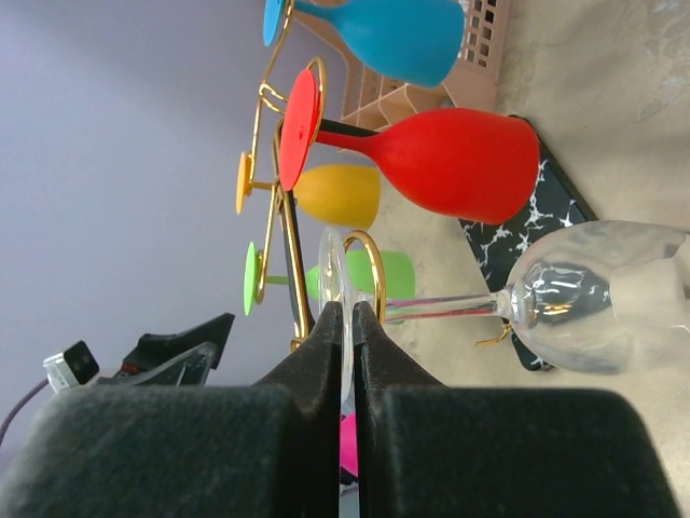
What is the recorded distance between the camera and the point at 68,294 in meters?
0.69

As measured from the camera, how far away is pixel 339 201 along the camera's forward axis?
20.38 inches

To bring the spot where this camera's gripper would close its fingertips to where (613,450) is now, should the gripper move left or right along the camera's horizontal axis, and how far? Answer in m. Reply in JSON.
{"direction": "right", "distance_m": 0.021}

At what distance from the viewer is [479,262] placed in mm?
514

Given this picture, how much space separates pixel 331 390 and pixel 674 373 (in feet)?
1.18

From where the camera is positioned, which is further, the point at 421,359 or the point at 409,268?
the point at 421,359

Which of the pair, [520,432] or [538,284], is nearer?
[520,432]

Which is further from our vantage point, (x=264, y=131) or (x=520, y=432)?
(x=264, y=131)

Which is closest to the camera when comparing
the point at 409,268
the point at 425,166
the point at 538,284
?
the point at 538,284

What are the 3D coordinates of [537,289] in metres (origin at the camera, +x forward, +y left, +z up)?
(0.188, -0.082, -0.011)

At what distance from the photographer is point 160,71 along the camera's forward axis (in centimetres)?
71.7

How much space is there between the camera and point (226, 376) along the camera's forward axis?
817mm

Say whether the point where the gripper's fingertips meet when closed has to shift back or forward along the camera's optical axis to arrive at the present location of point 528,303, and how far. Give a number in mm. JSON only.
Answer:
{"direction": "forward", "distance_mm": 38}

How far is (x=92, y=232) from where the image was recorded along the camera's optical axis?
69.9cm

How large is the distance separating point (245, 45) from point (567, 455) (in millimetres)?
872

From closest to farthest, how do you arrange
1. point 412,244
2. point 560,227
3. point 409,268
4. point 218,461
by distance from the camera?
1. point 218,461
2. point 560,227
3. point 409,268
4. point 412,244

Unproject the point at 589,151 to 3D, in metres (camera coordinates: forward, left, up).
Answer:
(0.411, -0.232, 0.111)

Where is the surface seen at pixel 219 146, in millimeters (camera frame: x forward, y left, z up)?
(768, 242, 215)

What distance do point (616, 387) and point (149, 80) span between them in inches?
31.16

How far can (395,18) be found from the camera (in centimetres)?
37.2

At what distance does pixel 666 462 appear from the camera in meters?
0.32

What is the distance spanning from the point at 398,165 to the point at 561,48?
304 mm

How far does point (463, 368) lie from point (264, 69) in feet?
2.07

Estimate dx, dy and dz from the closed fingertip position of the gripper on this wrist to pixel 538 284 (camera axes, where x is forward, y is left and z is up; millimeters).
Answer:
(39, -84, 7)

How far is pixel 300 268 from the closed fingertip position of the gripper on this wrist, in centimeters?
15.8

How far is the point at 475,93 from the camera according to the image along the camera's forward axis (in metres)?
0.53

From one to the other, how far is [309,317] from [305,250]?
0.58m
